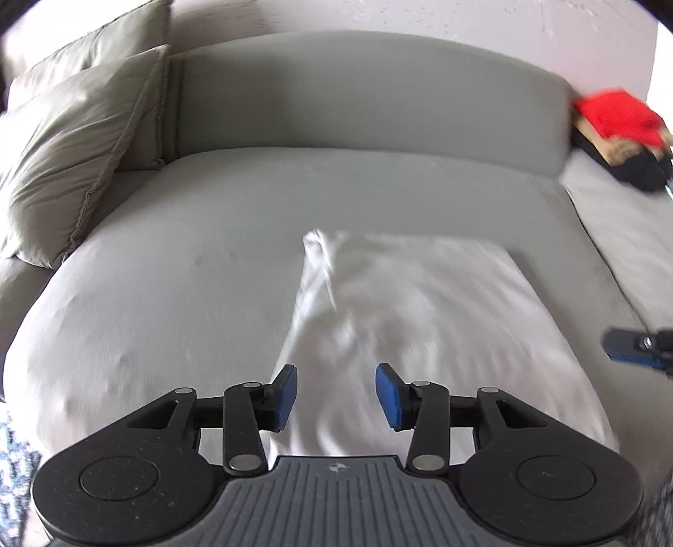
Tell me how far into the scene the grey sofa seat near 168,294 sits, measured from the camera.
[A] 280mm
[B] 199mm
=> [A] 280mm
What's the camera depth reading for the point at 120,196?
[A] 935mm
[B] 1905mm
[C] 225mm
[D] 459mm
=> [D] 459mm
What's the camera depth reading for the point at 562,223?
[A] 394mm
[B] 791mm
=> [A] 394mm
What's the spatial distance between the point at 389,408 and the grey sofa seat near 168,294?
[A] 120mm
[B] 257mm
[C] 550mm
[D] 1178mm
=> [B] 257mm
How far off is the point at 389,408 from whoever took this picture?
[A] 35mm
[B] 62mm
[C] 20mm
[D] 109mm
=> [D] 109mm
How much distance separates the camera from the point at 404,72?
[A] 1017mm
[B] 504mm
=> [B] 504mm
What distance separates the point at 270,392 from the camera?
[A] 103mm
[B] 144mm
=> [A] 103mm
